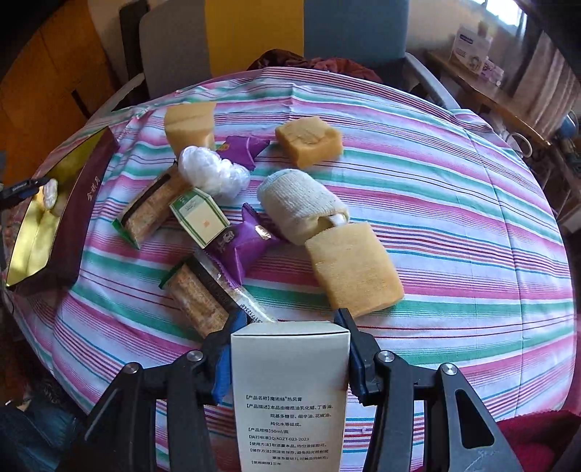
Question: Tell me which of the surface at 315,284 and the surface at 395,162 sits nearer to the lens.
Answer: The surface at 315,284

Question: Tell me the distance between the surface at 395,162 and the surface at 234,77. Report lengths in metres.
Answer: 0.38m

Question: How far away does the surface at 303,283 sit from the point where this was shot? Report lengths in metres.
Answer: 0.19m

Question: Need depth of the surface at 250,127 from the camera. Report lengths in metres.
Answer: 0.28m

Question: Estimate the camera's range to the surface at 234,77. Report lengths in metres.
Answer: 0.36m

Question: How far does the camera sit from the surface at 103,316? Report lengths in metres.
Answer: 0.17m

